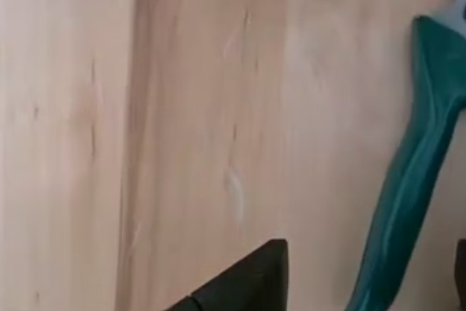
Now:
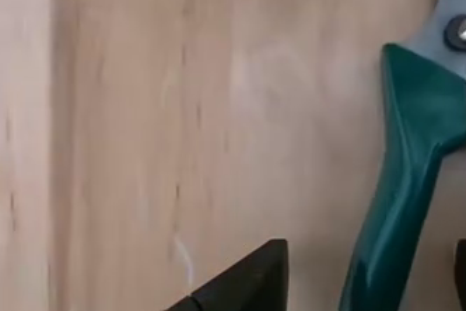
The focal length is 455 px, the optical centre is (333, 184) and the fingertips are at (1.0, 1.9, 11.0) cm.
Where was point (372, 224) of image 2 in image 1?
[399, 166]
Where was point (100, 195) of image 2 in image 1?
[168, 130]
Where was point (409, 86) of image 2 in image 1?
[435, 52]
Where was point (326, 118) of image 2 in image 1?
[364, 75]
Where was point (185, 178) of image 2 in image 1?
[241, 120]
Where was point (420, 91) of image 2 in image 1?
[444, 57]
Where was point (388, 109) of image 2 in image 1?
[416, 70]
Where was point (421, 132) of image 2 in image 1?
[443, 91]
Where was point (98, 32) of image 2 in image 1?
out of view
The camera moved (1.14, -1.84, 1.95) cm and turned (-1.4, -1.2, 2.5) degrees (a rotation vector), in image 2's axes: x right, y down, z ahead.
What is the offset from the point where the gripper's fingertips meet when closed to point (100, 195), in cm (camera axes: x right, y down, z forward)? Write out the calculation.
In image 1: (168, 130)
Lens distortion: small
With the camera's turn undone = (168, 130) rotated by (1.4, 1.2, -2.5) degrees = (176, 126)
Shift in x = 176 - 100 = 76 px
Pixels from centre = 176 - 333 = -157 px
Depth = (focal length × move right - pixels from centre × move ahead) / shift = (455 × 1.14 - (-157) × 1.95) / 76 = (518.7 - (-306.15)) / 76 = 824.85 / 76 = 10.9 cm
Right of the camera = (x - centre x) × depth / focal length = (100 - 333) × 10.9 / 455 = -5.6 cm
Down from the camera = (y - centre y) × depth / focal length = (195 - 184) × 10.9 / 455 = 0.3 cm
From the fingertips = (right, down, depth) - fingertips = (-5.6, 0.3, 10.9) - (1.0, 1.9, 11.0) = (-6.6, -1.6, -0.1) cm
Would the fingertips close on that exact spot? no
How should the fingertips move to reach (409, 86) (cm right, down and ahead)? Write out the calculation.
In image 1: (435, 52)
Lens distortion: small
With the camera's turn undone = (435, 52) rotated by (1.4, 1.2, -2.5) degrees = (440, 35)
Shift in y = 35 - 86 = -51 px
Pixels from centre = 35 - 184 = -149 px
Depth = (focal length × move down - pixels from centre × move ahead) / shift = (455 × (-1.84) - (-149) × 1.95) / (-51) = (-837.2 - (-290.55)) / (-51) = -546.65 / (-51) = 10.7 cm
Right of the camera = (x - centre x) × depth / focal length = (409 - 333) × 10.7 / 455 = 1.8 cm
Down from the camera = (y - centre y) × depth / focal length = (86 - 184) × 10.7 / 455 = -2.3 cm
From the fingertips = (right, down, depth) - fingertips = (1.8, -2.3, 10.7) - (1.0, 1.9, 11.0) = (0.8, -4.2, -0.3) cm
Would the fingertips close on that exact spot? no
